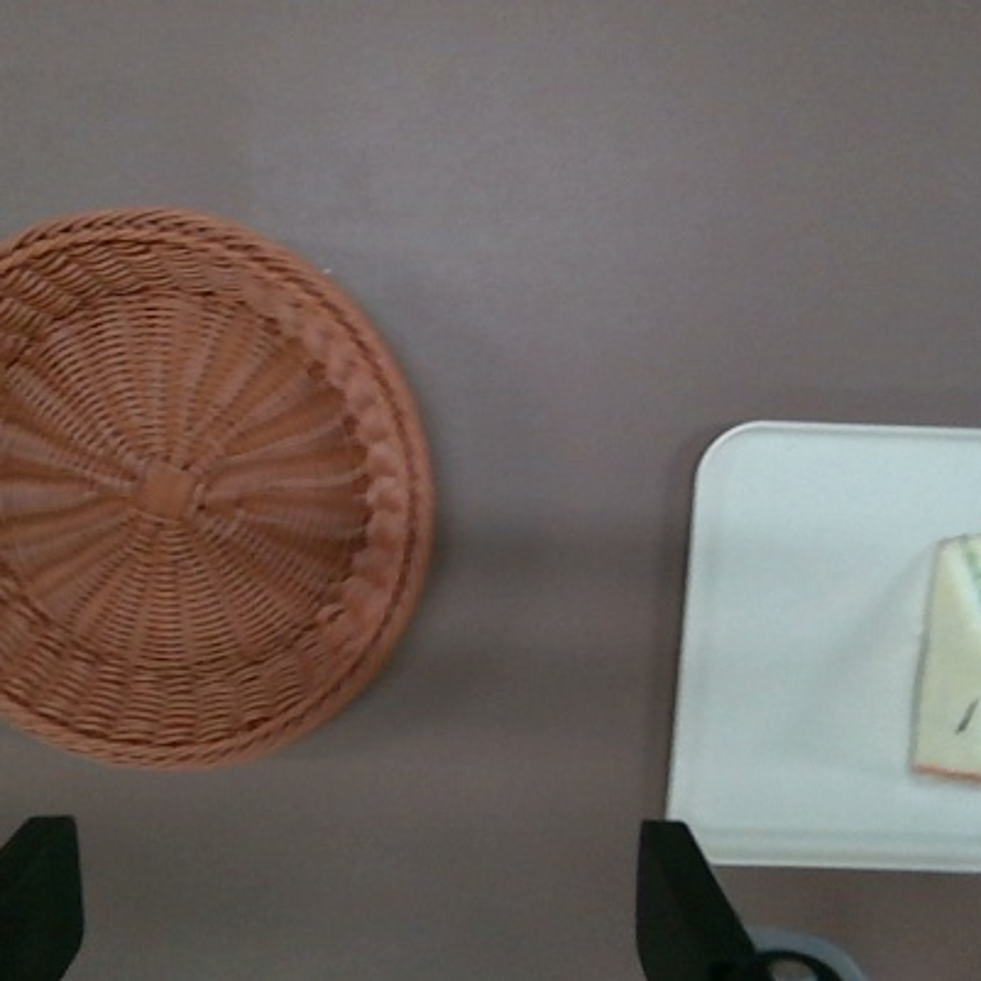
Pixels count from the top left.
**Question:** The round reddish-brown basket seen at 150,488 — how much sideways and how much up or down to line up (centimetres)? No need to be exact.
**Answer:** left 15, up 1

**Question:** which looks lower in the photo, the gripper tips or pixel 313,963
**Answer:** Pixel 313,963.

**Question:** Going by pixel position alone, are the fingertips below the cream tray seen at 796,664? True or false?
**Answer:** True.

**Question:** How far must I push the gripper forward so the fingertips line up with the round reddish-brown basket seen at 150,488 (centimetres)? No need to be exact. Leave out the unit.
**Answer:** 37

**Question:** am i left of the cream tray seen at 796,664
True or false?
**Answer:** True.

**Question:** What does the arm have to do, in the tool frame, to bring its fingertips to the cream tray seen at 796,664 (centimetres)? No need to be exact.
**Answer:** right 22, down 9, forward 38

